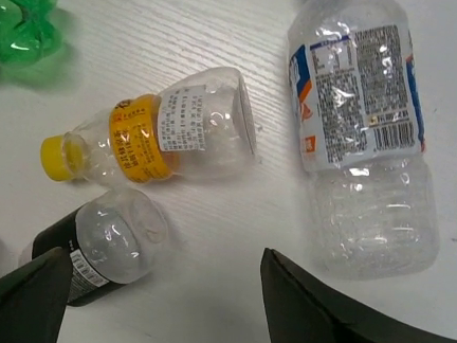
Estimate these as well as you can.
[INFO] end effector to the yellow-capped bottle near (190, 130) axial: 4.2 in
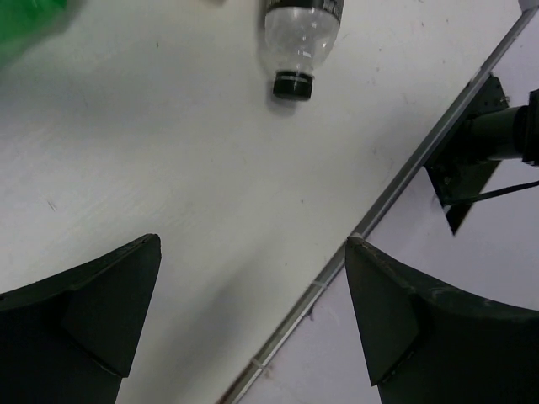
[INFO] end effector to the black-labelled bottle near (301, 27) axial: 6.8 in
